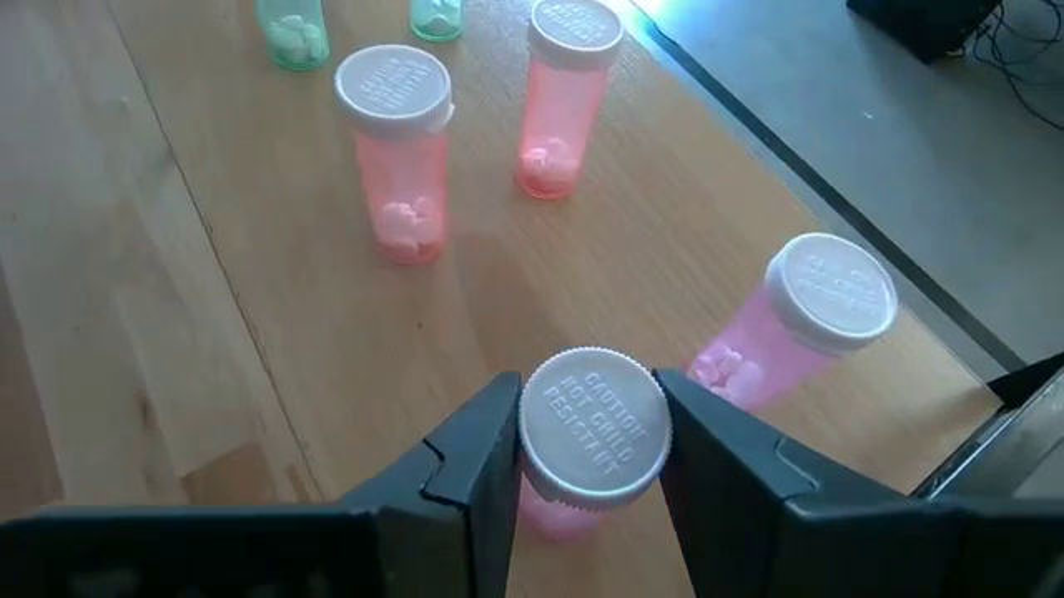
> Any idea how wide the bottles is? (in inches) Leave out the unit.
1.0
